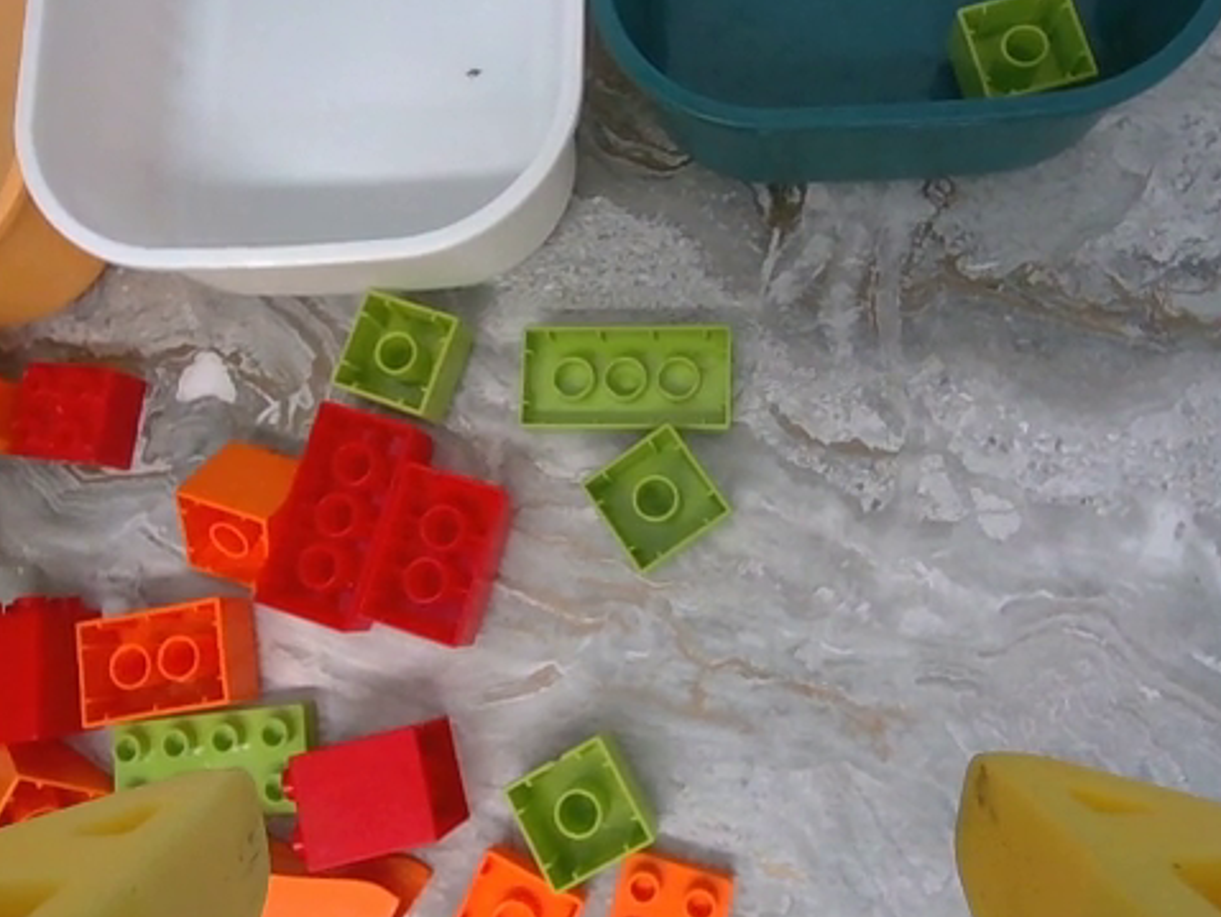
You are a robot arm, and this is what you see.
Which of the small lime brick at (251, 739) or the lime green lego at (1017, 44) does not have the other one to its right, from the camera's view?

the lime green lego

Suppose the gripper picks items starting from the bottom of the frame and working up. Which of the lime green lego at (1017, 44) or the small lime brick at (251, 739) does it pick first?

the small lime brick

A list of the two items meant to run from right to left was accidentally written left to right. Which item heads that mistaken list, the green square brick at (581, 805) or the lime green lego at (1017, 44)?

the green square brick

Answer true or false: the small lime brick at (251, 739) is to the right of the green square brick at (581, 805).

false

